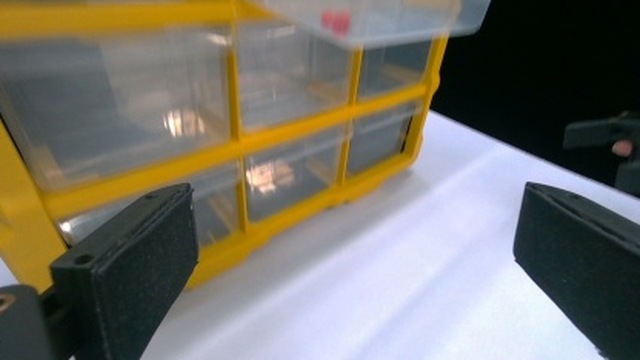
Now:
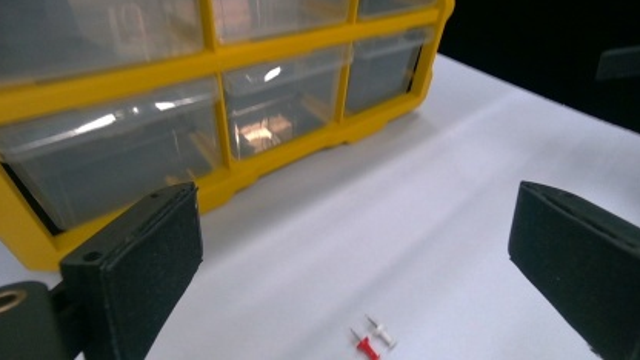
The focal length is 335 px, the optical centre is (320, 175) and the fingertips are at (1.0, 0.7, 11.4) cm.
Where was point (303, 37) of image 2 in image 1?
[311, 121]
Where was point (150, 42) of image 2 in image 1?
[188, 137]
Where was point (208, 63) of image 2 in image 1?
[233, 150]
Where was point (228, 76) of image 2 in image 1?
[248, 157]
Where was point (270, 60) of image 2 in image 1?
[283, 142]
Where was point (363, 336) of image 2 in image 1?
out of view
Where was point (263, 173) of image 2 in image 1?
[274, 234]
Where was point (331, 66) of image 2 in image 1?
[334, 142]
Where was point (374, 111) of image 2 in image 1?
[372, 172]
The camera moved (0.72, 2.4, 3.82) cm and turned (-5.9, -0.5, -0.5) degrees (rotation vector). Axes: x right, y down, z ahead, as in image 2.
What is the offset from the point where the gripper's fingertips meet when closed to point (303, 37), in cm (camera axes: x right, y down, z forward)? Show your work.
Match in image 1: (311, 121)
Lens distortion: small
Without the rotation = (311, 121) rotated by (5.9, 0.5, 0.5) degrees = (314, 85)
Shift in y = 85 − 37 = 48 px
Pixels from centre = 85 − 175 = -90 px
Depth = (focal length × move down − pixels from centre × move ahead) / shift = (335 × 2.4 − (-90) × 3.82) / 48 = (804 − (-343.8)) / 48 = 1147.8 / 48 = 23.9 cm
Right of the camera = (x − centre x) × depth / focal length = (303 − 320) × 23.9 / 335 = -1.2 cm
Down from the camera = (y − centre y) × depth / focal length = (37 − 175) × 23.9 / 335 = -9.8 cm
Offset = (right, down, depth) − fingertips = (-1.2, -9.8, 23.9) − (1.0, 0.7, 11.4) = (-2.2, -10.5, 12.5) cm
Would closing now pinch that exact spot? no
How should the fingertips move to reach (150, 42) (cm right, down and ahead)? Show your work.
Match in image 1: (188, 137)
Lens distortion: small
Without the rotation = (188, 137) rotated by (5.9, 0.5, 0.5) degrees = (190, 101)
Shift in y = 101 − 42 = 59 px
Pixels from centre = 101 − 175 = -74 px
Depth = (focal length × move down − pixels from centre × move ahead) / shift = (335 × 2.4 − (-74) × 3.82) / 59 = (804 − (-282.68)) / 59 = 1086.68 / 59 = 18.4 cm
Right of the camera = (x − centre x) × depth / focal length = (150 − 320) × 18.4 / 335 = -9.3 cm
Down from the camera = (y − centre y) × depth / focal length = (42 − 175) × 18.4 / 335 = -7.3 cm
Offset = (right, down, depth) − fingertips = (-9.3, -7.3, 18.4) − (1.0, 0.7, 11.4) = (-10.3, -8.0, 7.0) cm
Would closing now pinch that exact spot? no
